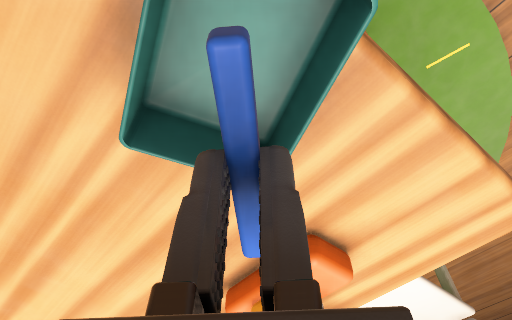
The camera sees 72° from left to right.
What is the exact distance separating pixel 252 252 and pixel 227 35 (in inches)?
3.70

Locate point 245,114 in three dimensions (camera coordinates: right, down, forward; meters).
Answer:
(-0.003, -0.014, 0.109)

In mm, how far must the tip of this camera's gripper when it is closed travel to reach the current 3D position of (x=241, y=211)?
19

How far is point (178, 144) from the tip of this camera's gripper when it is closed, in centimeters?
11.0

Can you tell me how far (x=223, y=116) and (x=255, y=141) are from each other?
14 mm

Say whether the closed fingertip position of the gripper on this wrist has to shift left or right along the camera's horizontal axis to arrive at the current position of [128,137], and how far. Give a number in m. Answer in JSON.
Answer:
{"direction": "left", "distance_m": 0.073}

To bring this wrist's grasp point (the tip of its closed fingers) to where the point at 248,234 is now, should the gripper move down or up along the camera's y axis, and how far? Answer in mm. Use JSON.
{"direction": "down", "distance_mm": 29}

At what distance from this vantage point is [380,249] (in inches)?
14.10

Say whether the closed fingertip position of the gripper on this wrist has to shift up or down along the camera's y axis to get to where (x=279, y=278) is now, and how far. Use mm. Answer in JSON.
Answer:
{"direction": "down", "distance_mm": 26}

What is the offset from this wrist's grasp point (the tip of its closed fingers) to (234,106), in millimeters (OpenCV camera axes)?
(-2, -18, -23)

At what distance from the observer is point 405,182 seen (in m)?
0.30

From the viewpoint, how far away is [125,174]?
29.3cm

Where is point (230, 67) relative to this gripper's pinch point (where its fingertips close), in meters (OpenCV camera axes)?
(-0.003, -0.028, -0.031)

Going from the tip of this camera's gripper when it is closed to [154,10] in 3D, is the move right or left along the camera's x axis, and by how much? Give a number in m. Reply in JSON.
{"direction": "left", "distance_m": 0.047}

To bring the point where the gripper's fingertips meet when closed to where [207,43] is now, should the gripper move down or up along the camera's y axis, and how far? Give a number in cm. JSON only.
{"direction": "up", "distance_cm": 3.3}

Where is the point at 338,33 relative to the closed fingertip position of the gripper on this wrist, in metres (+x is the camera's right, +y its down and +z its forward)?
(0.049, -0.070, 0.062)

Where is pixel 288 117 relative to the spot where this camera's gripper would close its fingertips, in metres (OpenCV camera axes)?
(0.026, -0.030, 0.104)

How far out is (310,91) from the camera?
20.8 centimetres

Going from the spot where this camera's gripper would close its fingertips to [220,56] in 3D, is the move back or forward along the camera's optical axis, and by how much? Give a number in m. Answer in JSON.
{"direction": "back", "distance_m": 0.033}
